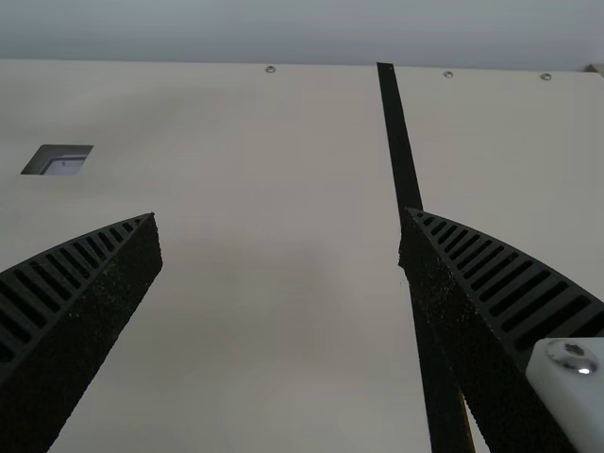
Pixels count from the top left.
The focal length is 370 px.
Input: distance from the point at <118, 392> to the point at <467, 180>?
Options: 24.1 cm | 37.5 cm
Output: 37.5 cm
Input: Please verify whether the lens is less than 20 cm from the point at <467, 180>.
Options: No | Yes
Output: No
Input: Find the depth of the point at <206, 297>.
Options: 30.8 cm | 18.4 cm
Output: 30.8 cm
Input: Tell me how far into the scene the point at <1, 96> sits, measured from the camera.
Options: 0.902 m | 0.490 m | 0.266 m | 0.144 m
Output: 0.490 m
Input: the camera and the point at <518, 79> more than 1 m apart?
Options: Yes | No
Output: No
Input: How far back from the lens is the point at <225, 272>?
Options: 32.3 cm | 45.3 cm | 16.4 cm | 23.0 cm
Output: 32.3 cm
